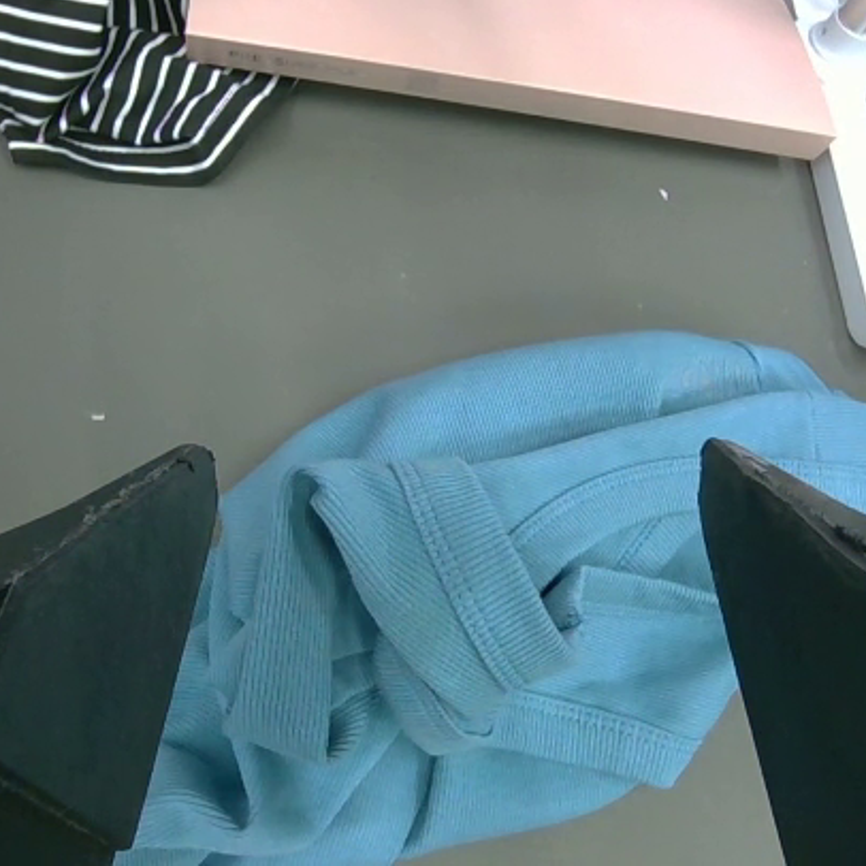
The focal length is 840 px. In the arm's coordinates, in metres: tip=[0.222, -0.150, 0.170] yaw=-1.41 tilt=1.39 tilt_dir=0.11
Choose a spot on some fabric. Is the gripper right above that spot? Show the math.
Fabric: pixel (459, 640)
Going straight down, the gripper lands at: (397, 550)
Error right in the picture ≈ 0.016 m
Error up in the picture ≈ -0.019 m
Picture right, in the arm's axes = (cos(yaw), sin(yaw)) = (cos(-1.41), sin(-1.41)) = (0.160, -0.987)
Picture up, in the arm's axes = (-sin(yaw), cos(yaw)) = (0.987, 0.160)
Move = error right * picture right + error up * picture up = 0.016 * (0.160, -0.987) + (-0.019) * (0.987, 0.160) = (-0.016, -0.019) m
Goal = tip + move = (0.222, -0.150) + (-0.016, -0.019) = (0.206, -0.169) m
Length of the move = sqrt((-0.016)^2 + (-0.019)^2) = 0.025 m
Lined up (within 0.02 m)? 0.025 >= 0.02, so no
